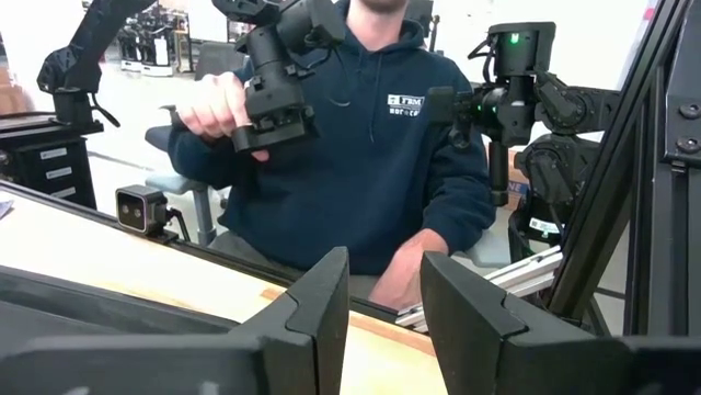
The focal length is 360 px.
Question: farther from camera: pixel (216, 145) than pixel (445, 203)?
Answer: no

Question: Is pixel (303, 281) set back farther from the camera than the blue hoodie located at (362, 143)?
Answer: no

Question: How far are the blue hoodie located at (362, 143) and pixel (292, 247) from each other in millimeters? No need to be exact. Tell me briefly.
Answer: I get 238 mm.

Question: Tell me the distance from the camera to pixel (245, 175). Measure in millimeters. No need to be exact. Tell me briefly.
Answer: Roughly 688 mm.

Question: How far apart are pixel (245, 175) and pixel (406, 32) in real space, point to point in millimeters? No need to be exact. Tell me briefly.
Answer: About 403 mm apart.

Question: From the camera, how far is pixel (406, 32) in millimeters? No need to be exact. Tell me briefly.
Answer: It's 648 mm away.

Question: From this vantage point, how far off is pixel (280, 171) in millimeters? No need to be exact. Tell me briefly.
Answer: It's 649 mm away.

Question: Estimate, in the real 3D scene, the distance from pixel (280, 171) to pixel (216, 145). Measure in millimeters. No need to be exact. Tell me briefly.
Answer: Roughly 123 mm.

